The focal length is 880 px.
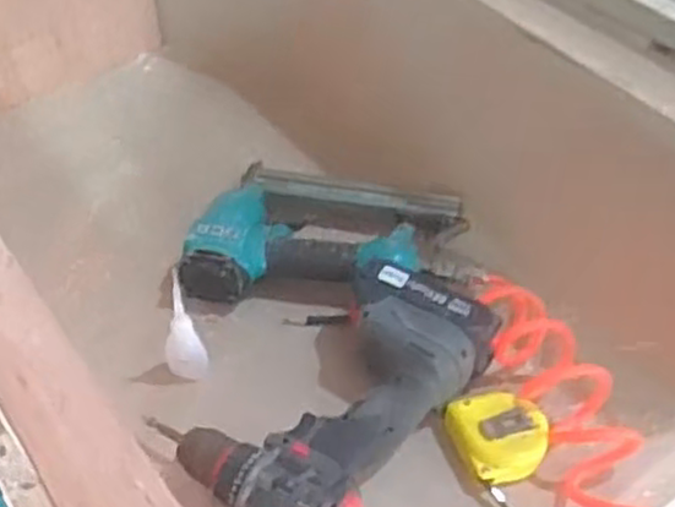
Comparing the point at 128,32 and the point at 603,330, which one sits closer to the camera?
the point at 603,330

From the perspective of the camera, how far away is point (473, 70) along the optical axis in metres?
0.827

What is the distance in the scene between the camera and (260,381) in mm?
724

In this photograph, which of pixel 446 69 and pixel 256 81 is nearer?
pixel 446 69

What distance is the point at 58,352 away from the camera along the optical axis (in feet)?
1.530

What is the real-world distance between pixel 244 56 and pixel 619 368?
21.60 inches

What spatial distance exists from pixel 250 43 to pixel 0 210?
34.4 cm

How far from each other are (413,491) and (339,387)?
106 millimetres

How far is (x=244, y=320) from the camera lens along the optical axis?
762mm

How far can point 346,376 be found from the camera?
72.4 centimetres

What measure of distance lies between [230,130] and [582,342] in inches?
16.18

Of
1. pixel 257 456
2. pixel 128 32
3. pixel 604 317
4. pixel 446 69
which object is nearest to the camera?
pixel 257 456

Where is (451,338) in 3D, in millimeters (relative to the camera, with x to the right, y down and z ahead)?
(84, 63, 656)

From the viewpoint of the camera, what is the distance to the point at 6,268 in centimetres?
50.9

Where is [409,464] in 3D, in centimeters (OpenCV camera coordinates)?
(5.5, 16.2, 67.4)

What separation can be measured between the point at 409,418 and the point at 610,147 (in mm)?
276

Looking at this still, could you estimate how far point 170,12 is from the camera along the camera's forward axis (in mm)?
1036

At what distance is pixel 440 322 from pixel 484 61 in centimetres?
27.5

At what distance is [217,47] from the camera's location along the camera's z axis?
1043 mm

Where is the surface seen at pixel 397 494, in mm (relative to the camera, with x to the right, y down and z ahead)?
(45, 180, 657)

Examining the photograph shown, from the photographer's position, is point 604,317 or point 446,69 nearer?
point 604,317

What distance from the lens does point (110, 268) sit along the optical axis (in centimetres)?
80.3

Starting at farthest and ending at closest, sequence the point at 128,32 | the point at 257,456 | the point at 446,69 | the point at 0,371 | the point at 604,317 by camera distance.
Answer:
the point at 128,32
the point at 446,69
the point at 604,317
the point at 257,456
the point at 0,371
